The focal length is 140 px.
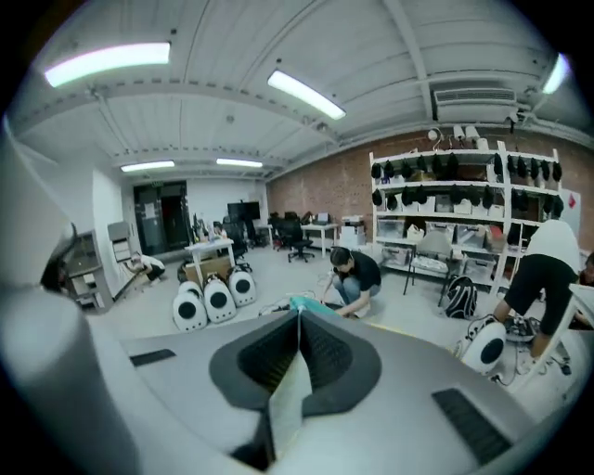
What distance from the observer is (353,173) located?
112.43 inches

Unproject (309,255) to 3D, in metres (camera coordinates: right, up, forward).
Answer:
(0.236, -0.354, 3.528)

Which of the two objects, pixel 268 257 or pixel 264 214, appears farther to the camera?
pixel 264 214

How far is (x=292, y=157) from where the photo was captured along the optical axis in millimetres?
4013

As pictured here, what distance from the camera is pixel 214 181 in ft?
14.26

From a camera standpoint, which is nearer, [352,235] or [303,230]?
[352,235]

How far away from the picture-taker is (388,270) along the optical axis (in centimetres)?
222.1

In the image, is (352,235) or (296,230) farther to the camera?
(296,230)

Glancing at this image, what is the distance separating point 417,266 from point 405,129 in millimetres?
2436

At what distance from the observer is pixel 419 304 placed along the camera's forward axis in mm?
1264

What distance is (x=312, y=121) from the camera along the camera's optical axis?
86.38 inches

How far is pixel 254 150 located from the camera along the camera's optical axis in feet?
10.77

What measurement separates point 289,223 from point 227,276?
2042 mm

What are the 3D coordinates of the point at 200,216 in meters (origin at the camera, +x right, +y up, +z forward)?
(-3.475, 0.872, 4.219)

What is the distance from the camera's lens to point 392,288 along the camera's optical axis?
1.71 metres

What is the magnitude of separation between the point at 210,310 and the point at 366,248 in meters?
2.54

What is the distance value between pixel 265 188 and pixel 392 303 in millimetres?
5743
